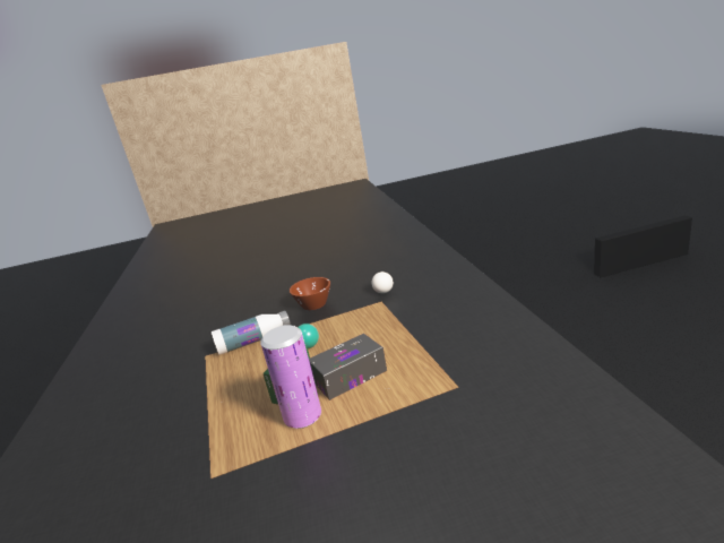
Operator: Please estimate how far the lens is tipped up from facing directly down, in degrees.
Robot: 67
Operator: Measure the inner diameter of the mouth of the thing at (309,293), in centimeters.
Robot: 8
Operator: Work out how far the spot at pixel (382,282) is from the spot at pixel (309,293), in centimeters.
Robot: 16
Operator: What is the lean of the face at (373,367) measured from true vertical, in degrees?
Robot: 0
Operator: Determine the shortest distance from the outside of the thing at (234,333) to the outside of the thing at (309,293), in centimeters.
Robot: 5
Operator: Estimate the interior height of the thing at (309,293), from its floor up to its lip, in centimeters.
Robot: 4
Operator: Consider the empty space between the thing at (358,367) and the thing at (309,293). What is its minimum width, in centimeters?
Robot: 20
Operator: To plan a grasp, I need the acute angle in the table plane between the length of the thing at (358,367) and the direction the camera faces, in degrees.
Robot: 63
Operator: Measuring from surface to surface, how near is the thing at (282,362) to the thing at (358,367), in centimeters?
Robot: 2
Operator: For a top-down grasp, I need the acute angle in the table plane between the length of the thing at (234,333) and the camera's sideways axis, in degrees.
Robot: 24
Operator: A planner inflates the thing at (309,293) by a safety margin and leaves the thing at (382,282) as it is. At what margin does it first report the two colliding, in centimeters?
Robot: 8
